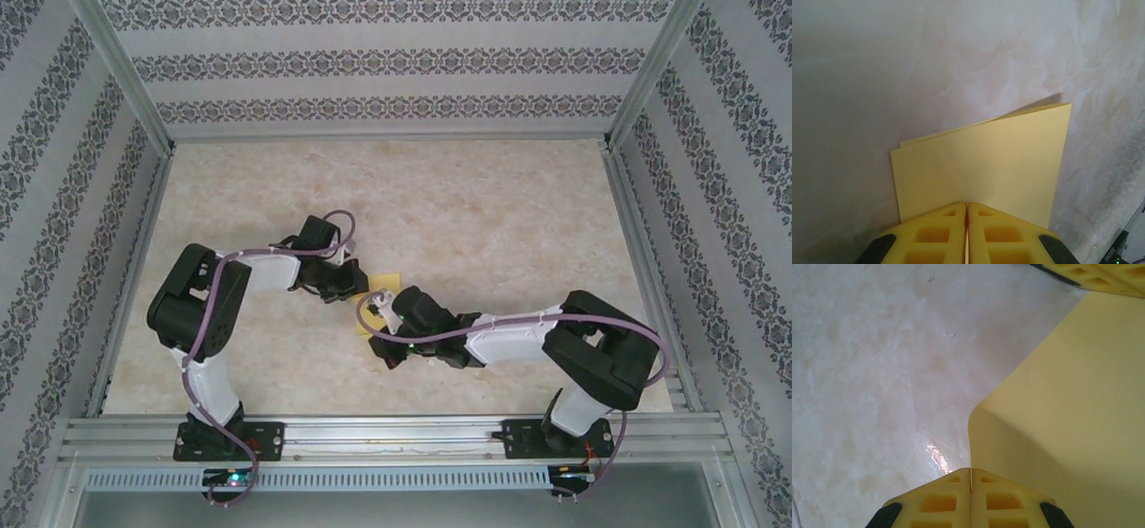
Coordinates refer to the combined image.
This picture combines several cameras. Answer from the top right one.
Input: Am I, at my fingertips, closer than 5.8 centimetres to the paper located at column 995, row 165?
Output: Yes
